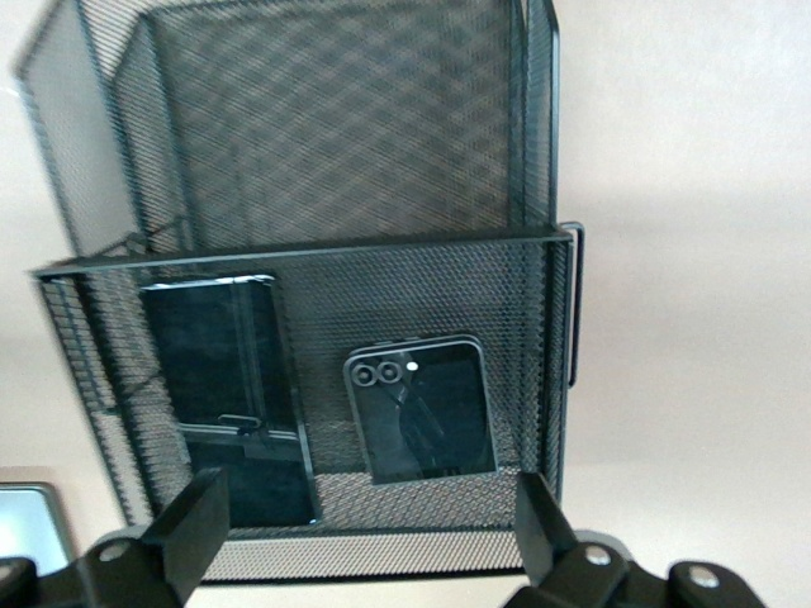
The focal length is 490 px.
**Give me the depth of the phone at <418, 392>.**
26.8 centimetres.

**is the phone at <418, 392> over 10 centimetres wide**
No.

